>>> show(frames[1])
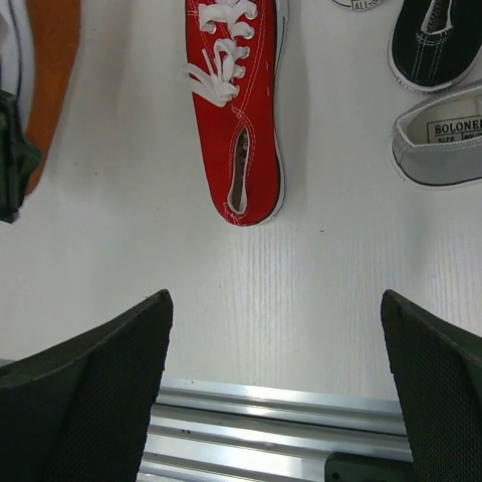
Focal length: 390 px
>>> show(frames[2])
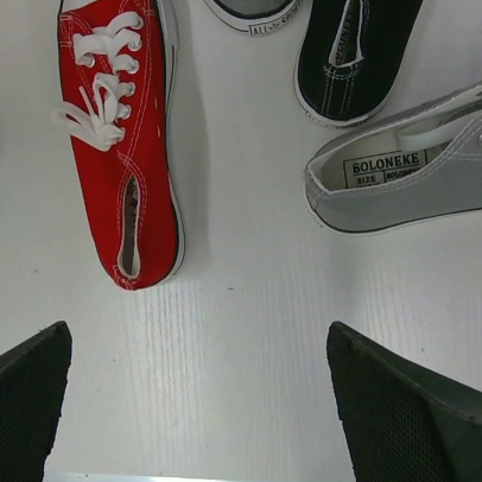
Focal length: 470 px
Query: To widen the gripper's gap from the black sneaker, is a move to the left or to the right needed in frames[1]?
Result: left
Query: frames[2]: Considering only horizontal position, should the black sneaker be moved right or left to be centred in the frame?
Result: left
